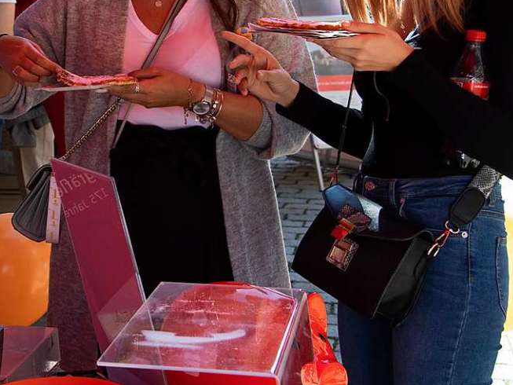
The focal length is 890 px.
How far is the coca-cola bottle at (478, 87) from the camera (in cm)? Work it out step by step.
Endpoints: (467, 29), (475, 168)
Actual size ~ 29.3 cm
Size in the image = sqrt((475 - 467)**2 + (168 - 29)**2) = 139 px
Depth = focal length * actual size / size in the image = 890 * 29.3 / 139 = 187.6 cm
